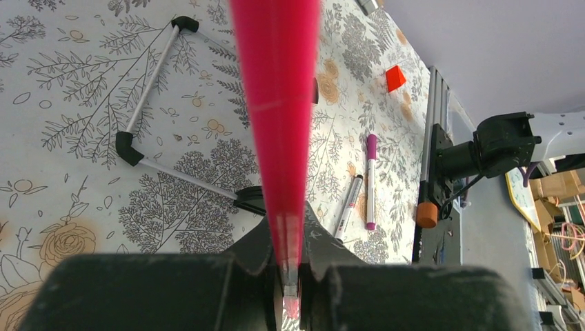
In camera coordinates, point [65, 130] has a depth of 7.7 inches.
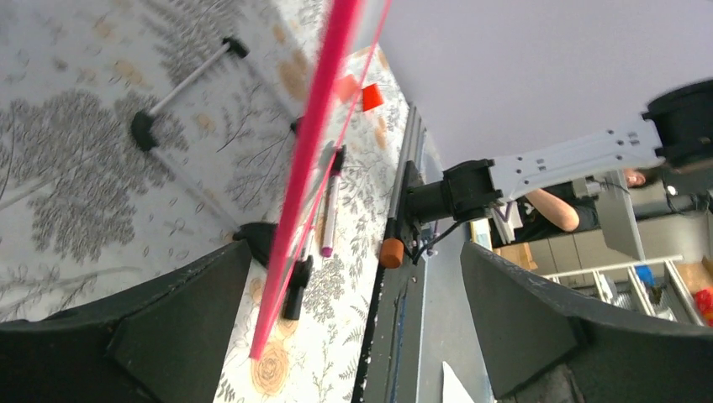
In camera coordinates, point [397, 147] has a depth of 25.9 inches.
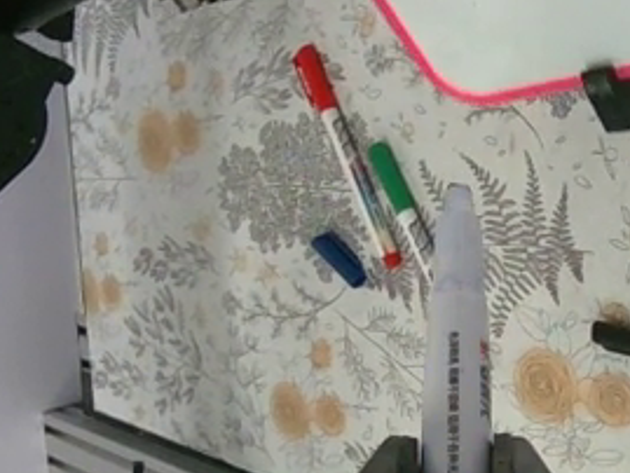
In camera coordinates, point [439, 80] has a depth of 20.1 inches.
